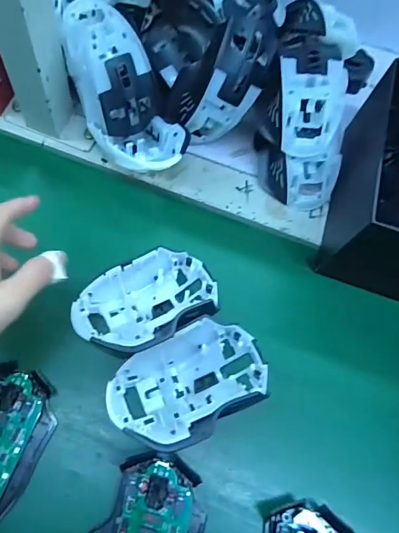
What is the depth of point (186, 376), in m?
0.257
